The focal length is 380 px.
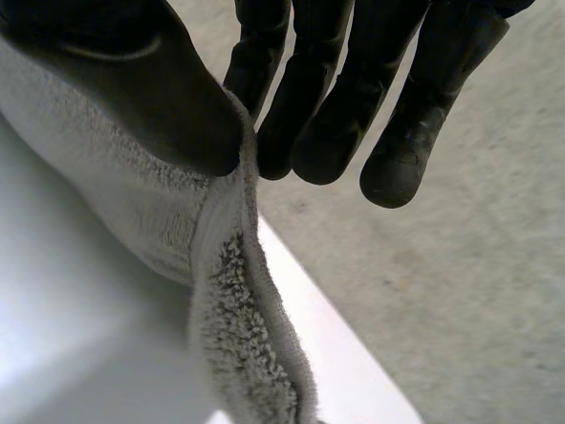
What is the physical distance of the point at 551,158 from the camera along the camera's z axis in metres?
0.549

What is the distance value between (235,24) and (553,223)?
62.5cm

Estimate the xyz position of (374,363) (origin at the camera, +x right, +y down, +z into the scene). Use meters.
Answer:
(0.162, 0.268, 0.672)

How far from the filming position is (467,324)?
2.044 ft

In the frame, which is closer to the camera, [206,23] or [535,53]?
[535,53]

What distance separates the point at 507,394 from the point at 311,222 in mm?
423

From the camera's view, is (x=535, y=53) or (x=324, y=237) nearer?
(x=535, y=53)

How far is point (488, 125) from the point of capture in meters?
0.572

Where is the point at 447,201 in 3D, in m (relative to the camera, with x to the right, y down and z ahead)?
(0.264, -0.017, 0.608)

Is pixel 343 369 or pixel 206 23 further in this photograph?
pixel 206 23

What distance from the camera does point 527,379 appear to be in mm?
602

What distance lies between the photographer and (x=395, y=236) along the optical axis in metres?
0.646

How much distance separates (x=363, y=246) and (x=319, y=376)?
23.8cm

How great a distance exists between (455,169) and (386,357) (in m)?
0.348

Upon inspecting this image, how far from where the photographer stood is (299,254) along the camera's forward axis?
2.345 ft

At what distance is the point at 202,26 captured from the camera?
0.727 m

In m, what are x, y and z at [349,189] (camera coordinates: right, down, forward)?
(0.117, -0.038, 0.663)

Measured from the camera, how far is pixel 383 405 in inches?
23.74

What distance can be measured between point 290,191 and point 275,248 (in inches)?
4.26

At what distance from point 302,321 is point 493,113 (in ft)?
1.403

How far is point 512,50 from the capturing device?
54.8 cm
